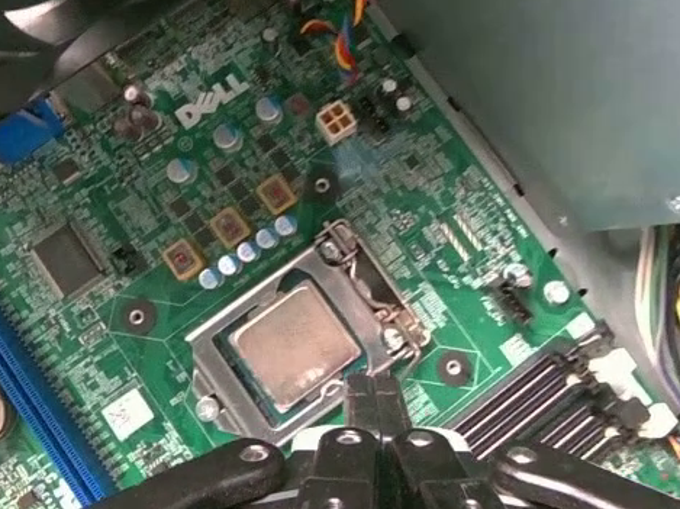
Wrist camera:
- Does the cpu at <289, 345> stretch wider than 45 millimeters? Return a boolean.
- false
